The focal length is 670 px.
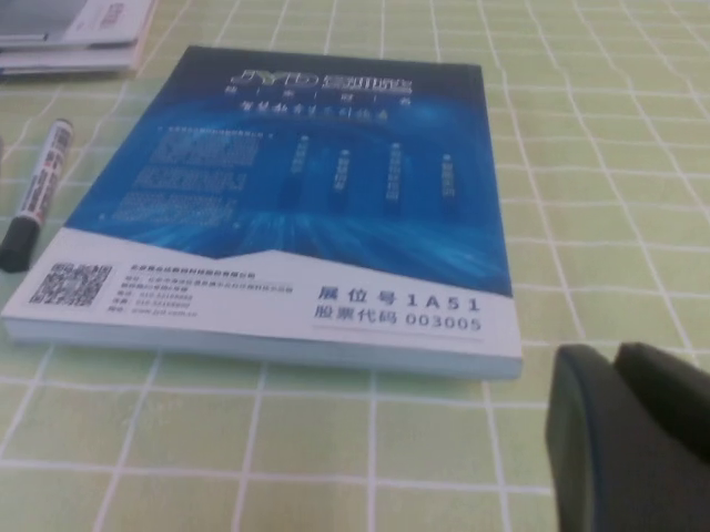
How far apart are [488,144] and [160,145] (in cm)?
18.9

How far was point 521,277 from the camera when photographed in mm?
344

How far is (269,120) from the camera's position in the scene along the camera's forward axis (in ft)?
1.34

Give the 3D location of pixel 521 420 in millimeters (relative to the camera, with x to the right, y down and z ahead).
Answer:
(72, 60, 274)

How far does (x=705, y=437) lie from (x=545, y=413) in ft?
0.66

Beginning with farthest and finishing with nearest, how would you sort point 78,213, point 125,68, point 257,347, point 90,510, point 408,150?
point 125,68, point 408,150, point 78,213, point 257,347, point 90,510

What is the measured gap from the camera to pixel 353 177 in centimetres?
35.9

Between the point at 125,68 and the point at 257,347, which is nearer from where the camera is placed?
the point at 257,347

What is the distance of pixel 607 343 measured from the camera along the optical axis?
0.31m

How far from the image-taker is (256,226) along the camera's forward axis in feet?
1.06

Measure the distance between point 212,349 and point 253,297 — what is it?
0.092 feet

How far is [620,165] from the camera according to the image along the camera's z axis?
1.417ft

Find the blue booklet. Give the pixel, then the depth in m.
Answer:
(298, 187), 0.351 m

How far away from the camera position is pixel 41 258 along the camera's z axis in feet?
1.00

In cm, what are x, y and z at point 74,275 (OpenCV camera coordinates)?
(-11.9, 0.1, 29.6)

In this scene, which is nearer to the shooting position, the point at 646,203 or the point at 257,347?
the point at 257,347

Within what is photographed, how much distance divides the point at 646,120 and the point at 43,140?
1.364 feet

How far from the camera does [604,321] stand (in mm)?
320
